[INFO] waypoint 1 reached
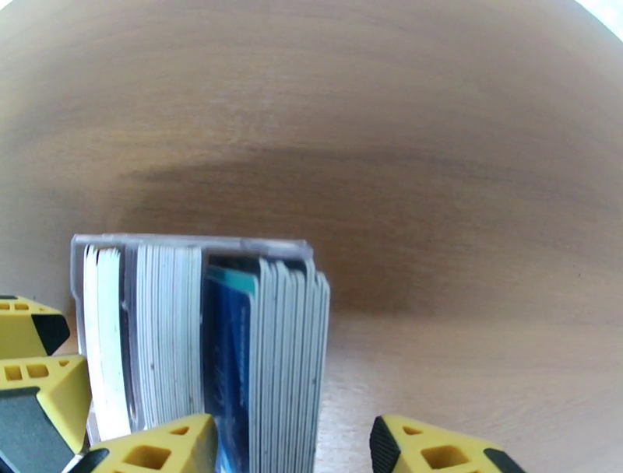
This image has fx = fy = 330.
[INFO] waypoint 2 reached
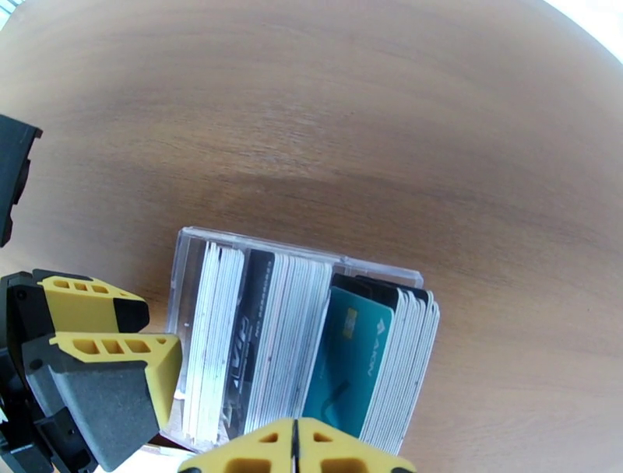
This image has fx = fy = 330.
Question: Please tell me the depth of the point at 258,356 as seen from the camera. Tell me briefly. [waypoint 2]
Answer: Looks like 11.2cm.

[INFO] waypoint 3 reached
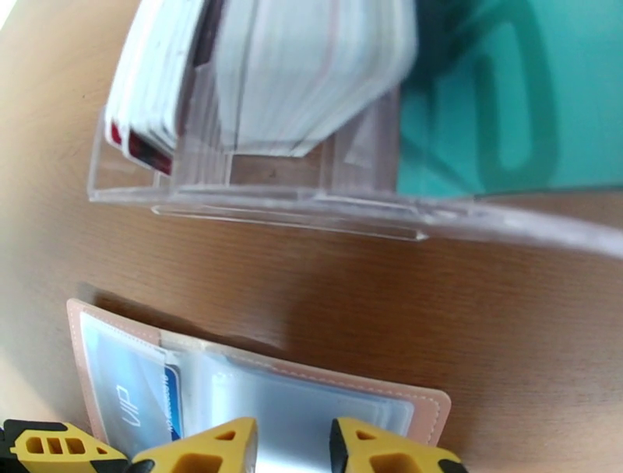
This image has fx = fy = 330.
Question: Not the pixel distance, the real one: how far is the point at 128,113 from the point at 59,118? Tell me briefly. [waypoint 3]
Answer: Estimated: 15.0cm.

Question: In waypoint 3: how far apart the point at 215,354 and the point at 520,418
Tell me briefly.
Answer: Just about 11.1cm.

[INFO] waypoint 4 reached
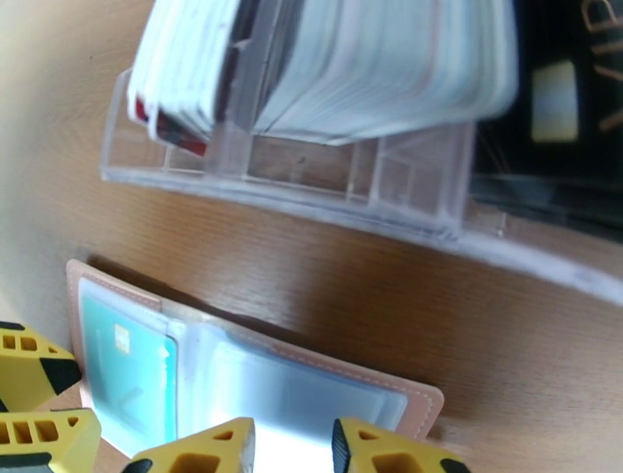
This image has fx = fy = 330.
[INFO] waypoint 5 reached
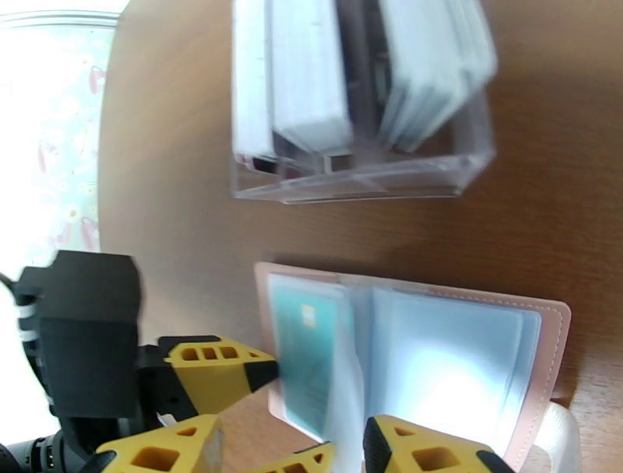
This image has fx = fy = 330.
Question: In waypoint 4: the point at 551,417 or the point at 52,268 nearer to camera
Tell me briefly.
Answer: the point at 551,417

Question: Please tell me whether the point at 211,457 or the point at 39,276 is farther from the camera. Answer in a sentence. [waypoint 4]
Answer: The point at 39,276 is further.

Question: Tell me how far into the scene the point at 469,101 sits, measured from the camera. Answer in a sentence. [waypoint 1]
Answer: I'd say 15.3cm.

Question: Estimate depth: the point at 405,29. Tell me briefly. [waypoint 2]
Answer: Roughly 17.6cm from the viewpoint.

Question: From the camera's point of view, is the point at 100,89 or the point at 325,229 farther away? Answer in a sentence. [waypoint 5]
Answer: The more distant is the point at 100,89.

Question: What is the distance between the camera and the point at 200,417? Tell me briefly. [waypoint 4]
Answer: Roughly 11.8cm.

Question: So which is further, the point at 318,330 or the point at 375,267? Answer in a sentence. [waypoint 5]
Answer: The point at 318,330 lies farther out.

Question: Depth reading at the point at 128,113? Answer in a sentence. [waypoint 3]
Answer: It's 4.6cm away.

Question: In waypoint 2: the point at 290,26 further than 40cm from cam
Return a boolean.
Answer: False

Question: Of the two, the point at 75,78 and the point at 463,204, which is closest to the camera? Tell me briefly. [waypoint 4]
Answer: The point at 463,204, I think.

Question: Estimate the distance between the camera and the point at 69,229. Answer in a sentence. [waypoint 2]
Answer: I'd estimate 18.6cm.

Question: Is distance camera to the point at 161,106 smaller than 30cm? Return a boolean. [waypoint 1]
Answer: True

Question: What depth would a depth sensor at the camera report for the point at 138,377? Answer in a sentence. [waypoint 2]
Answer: I'd estimate 10.1cm.

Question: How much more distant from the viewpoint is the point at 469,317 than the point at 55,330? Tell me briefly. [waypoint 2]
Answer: Looks like 5.2cm.

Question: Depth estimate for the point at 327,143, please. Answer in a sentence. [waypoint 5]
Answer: It's about 9.0cm away.

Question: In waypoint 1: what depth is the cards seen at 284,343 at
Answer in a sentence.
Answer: The cards seen at 284,343 sit about 7.7cm away.

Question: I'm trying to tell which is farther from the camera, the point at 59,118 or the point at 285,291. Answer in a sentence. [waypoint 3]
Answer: The point at 59,118 is the more distant one.

